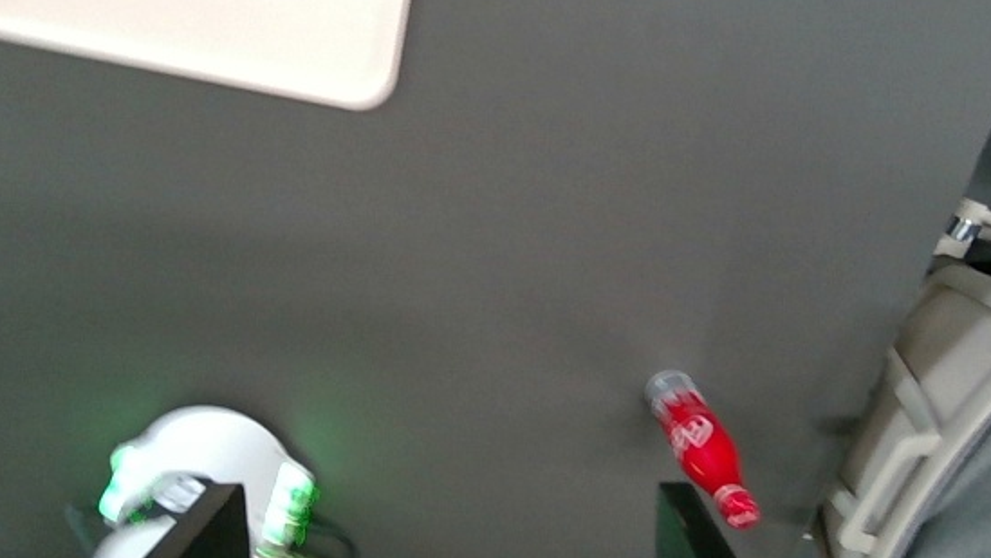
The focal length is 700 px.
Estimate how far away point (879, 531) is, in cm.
72.0
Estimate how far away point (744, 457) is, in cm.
77.4
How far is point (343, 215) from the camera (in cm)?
61.3
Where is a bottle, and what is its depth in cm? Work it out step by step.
Location: (703, 445)
Endpoints: (680, 464), (728, 435)
Apparent size = sqrt((728 - 680)**2 + (464 - 435)**2) = 56 px
Physical size ~ 5.2 cm
Distance from the camera = focal length * physical size / apparent size = 700 * 5.2 / 56 = 65.0 cm
